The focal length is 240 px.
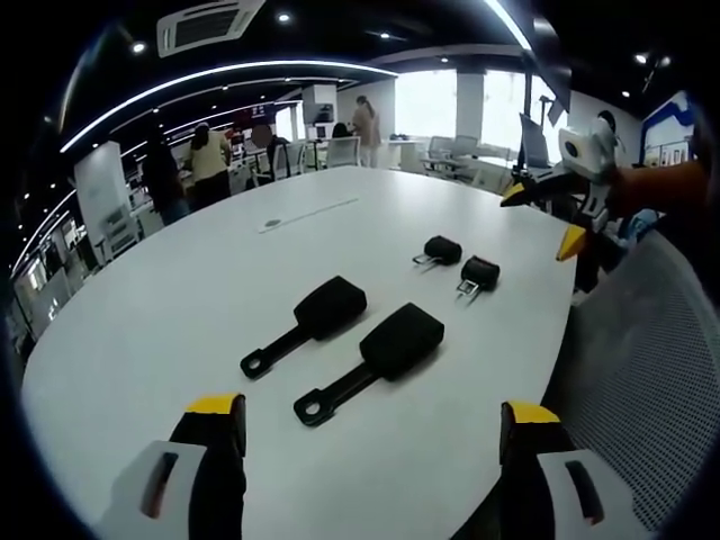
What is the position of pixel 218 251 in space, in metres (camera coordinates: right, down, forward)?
(-0.322, -0.078, 0.428)

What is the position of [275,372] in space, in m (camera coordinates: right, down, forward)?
(-0.097, 0.086, 0.218)

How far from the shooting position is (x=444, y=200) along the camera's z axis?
62.9 centimetres

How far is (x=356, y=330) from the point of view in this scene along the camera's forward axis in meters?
0.26

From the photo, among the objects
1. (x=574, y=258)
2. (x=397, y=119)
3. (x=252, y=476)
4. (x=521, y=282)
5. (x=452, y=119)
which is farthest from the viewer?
(x=397, y=119)

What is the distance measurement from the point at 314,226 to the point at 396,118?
4870mm

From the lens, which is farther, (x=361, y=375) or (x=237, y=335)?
(x=237, y=335)

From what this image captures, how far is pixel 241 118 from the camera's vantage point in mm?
4159

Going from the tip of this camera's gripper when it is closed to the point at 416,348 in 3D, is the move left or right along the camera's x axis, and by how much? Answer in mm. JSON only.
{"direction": "right", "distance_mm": 37}

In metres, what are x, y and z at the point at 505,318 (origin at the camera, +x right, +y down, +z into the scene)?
(0.170, 0.039, 0.266)

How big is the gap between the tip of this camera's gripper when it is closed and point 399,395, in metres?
0.10

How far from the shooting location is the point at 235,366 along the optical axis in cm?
22.1

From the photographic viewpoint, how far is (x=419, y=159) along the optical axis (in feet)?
10.81

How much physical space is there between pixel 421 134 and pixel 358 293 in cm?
469.0

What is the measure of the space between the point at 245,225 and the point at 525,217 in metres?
0.76

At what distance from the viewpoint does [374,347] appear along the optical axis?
21.1 cm

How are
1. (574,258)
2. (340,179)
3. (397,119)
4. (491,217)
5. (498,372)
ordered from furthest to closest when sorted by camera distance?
(397,119), (340,179), (491,217), (574,258), (498,372)

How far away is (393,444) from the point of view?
0.534 feet

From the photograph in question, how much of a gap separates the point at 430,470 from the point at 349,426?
3.05 inches

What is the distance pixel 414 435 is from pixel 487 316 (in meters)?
0.17

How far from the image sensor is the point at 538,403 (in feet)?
0.57

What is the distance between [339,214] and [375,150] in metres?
3.14

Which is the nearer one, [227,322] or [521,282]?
[227,322]

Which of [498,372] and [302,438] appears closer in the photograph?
[302,438]

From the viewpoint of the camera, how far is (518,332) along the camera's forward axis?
24.7 cm

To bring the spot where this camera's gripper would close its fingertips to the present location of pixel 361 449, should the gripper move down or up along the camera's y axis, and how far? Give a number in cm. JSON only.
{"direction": "down", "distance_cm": 7.1}

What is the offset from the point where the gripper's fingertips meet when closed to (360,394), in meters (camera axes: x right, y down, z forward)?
(-0.013, 0.038, 0.086)
